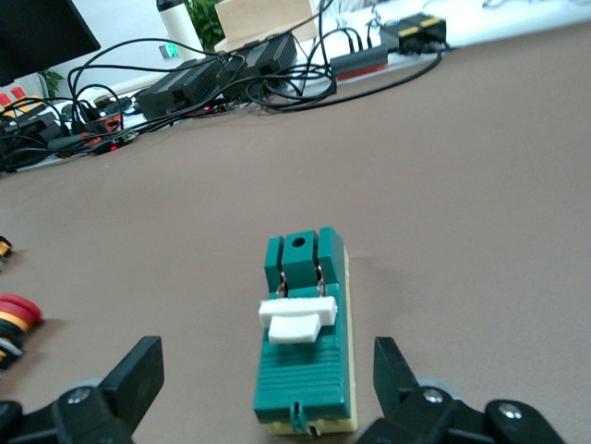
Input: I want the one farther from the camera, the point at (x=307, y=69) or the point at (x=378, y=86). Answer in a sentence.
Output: Measured from the camera, the farther of the point at (x=307, y=69) and the point at (x=378, y=86) is the point at (x=307, y=69).
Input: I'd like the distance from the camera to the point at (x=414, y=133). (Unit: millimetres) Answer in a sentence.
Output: The point at (x=414, y=133) lies at roughly 381 millimetres from the camera.
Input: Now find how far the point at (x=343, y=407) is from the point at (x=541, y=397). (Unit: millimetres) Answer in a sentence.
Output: Measured in 3D, the distance from the point at (x=541, y=397) to the point at (x=343, y=407) is 90 millimetres.
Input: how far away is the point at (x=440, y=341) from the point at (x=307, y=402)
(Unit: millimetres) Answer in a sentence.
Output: The point at (x=440, y=341) lies at a distance from the point at (x=307, y=402) of about 82 millimetres.
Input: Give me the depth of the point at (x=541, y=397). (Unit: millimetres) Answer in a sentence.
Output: The distance from the camera to the point at (x=541, y=397) is 159 millimetres.
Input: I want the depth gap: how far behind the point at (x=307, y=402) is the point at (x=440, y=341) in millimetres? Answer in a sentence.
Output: The distance from the camera to the point at (x=440, y=341) exceeds that to the point at (x=307, y=402) by 34 millimetres.
